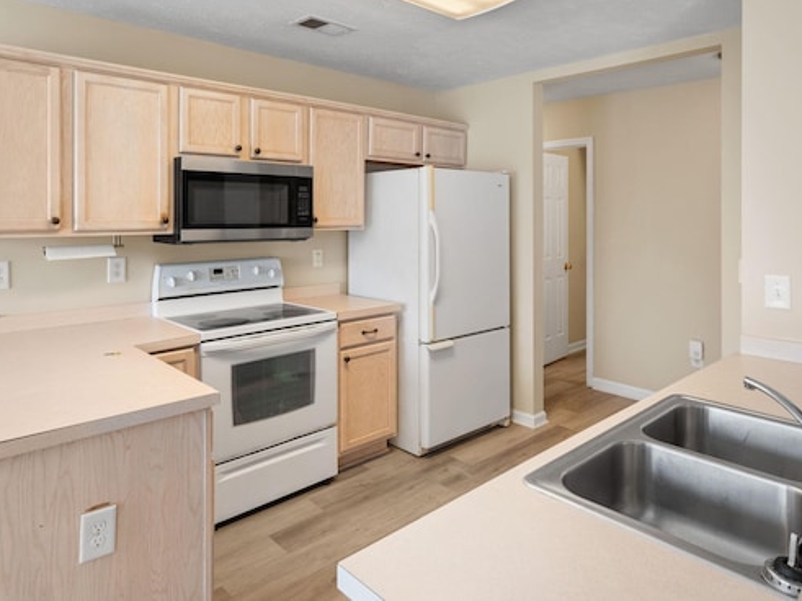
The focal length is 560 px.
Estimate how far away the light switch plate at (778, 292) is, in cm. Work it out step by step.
Edges: (777, 274), (777, 309)
Actual size ~ 12.6 cm
Size in pixels = 309 - 274 = 35 px
Distance = focal length * actual size / size in pixels = 560 * 12.6 / 35 = 201.6 cm
